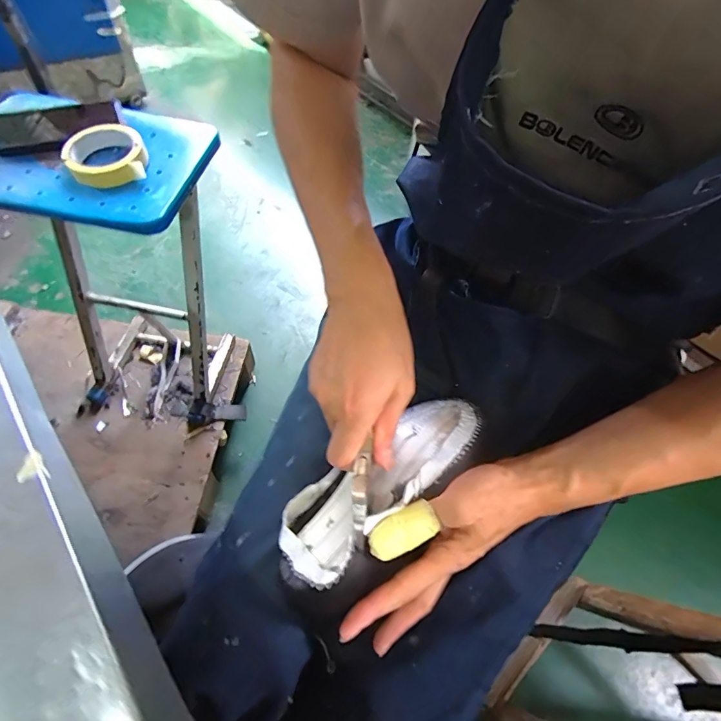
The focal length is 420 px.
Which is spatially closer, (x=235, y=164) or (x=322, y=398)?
(x=322, y=398)

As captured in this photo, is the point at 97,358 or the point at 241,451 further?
the point at 241,451

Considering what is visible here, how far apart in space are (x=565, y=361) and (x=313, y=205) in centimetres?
25.3

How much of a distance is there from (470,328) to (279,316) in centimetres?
91.1

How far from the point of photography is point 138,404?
913mm

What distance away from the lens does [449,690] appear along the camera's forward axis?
348 mm

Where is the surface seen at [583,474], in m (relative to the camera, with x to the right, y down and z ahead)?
(0.167, 0.085, 0.313)

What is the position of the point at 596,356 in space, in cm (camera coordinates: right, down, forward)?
(20.3, -0.3, 35.8)

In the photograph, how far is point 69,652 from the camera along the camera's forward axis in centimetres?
21.0

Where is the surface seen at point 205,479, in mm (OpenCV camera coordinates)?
(-310, 238, 834)

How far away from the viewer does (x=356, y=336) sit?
31.7 cm

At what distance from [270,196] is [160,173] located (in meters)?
1.04

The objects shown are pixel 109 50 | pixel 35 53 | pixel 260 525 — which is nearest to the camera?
pixel 260 525

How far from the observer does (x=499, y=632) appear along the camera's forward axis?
354mm

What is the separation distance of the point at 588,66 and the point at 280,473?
1.152 feet

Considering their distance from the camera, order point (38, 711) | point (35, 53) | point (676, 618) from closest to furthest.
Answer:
point (38, 711)
point (676, 618)
point (35, 53)

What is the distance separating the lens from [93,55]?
5.282ft

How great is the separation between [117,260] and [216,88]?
5.078 ft

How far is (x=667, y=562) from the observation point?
104.7cm

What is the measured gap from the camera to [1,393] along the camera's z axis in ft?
0.94

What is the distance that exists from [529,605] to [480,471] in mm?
134

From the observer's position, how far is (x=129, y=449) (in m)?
0.86

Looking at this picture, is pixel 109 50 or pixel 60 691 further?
pixel 109 50
